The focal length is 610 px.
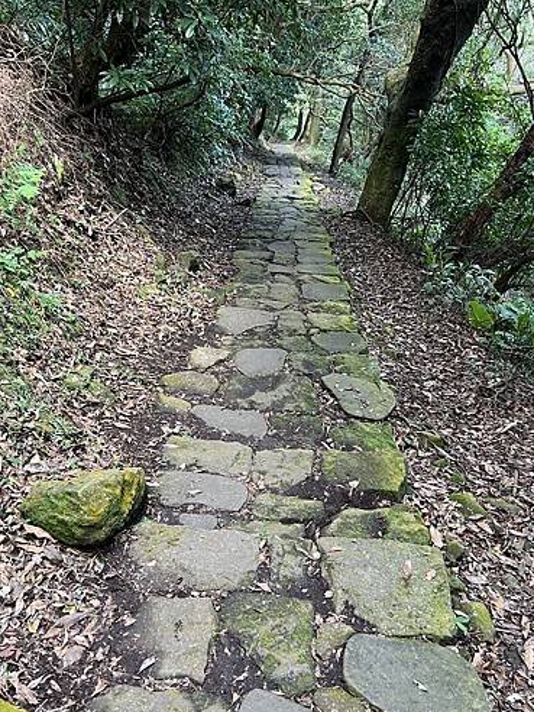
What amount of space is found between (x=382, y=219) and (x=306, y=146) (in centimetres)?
1370

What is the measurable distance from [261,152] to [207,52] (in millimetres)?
10456

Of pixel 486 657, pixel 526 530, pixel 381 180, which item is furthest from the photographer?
pixel 381 180

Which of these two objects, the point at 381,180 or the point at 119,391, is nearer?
the point at 119,391

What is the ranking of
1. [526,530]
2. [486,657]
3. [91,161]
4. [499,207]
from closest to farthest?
[486,657], [526,530], [91,161], [499,207]

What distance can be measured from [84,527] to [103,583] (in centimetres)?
20

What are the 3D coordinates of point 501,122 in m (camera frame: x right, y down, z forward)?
(2.73, -2.71, 7.30)

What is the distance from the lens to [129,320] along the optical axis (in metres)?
3.89

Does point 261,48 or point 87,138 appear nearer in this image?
point 87,138

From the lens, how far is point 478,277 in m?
5.58

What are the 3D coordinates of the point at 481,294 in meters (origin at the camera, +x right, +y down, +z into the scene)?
(1.89, -0.54, 5.48)

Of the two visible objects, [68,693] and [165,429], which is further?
[165,429]

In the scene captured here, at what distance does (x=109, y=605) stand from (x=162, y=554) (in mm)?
276

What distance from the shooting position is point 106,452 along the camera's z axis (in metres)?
2.68

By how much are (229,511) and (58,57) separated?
4.20 m

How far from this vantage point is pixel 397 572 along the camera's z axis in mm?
2177

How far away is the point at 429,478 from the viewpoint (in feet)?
9.61

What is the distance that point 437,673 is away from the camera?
1812mm

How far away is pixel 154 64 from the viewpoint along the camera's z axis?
5.15 metres

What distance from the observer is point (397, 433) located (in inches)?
127

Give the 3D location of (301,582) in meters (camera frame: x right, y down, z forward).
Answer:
(0.12, 0.79, 2.12)

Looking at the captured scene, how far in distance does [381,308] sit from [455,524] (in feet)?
9.04

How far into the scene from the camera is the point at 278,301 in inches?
190
